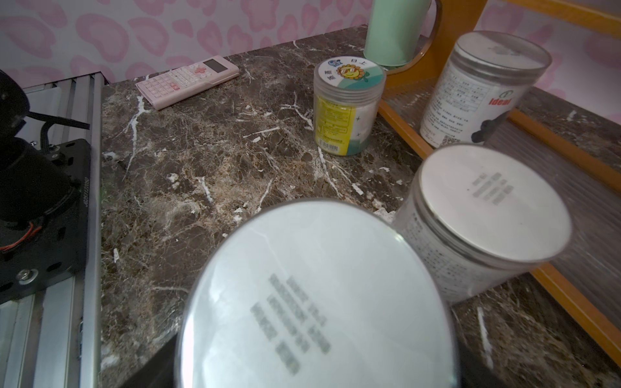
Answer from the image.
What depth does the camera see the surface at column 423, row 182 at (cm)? 14.1cm
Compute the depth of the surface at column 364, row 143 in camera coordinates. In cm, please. 29.5cm
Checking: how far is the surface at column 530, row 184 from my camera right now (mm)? 140mm
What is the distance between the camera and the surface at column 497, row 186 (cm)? 13.9cm
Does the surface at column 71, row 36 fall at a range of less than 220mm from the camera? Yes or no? no
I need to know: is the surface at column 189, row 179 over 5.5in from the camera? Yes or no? yes
